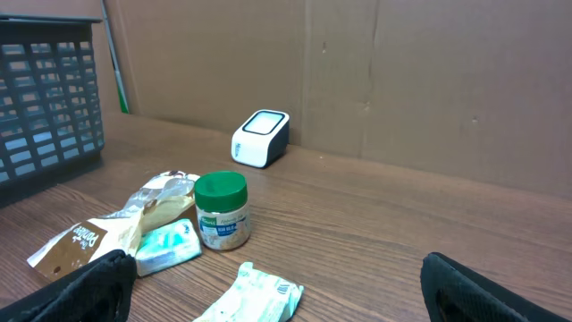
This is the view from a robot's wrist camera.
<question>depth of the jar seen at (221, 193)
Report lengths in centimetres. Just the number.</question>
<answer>34.3</answer>
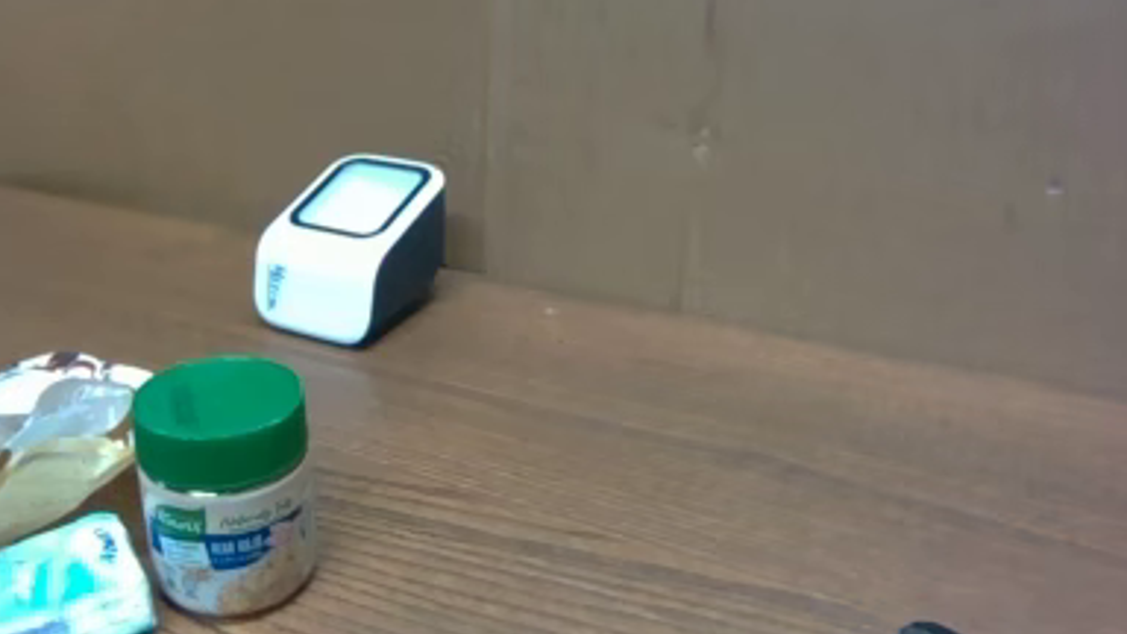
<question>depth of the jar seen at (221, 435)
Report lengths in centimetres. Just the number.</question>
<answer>34.1</answer>
